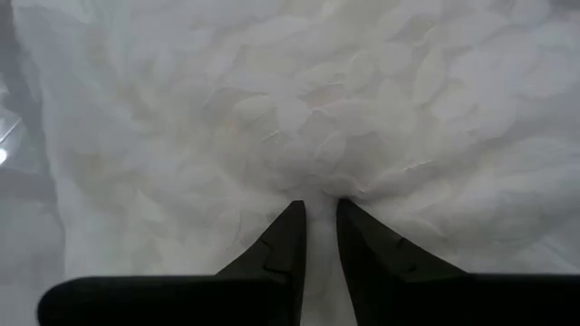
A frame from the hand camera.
- Say whether the arm needs to shift left or right to align with the white garment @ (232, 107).
- Pretty sure it's left.
- To point directly at the white garment, which way does the arm need to shift in the wrist camera view, upward or downward?
- Go up to aim at the white garment.
- How far must the jaws travel forward to reach the level of the white garment?
- Approximately 1.7 centimeters.
